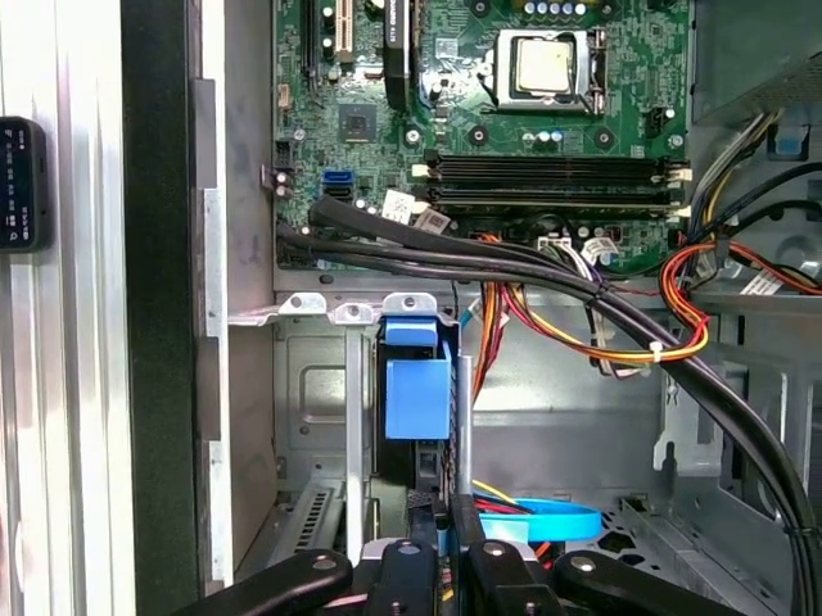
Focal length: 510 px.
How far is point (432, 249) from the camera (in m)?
0.233
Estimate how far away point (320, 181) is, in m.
0.297
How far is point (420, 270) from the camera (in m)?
0.233
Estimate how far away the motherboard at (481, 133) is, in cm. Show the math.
True size ~ 24.4 cm
Edge pixels: (277, 132), (686, 135)
Size in pixels = sqrt((686 - 277)**2 + (135 - 132)**2) = 409 px
Depth = focal length * true size / size in pixels = 510 * 24.4 / 409 = 30.4 cm
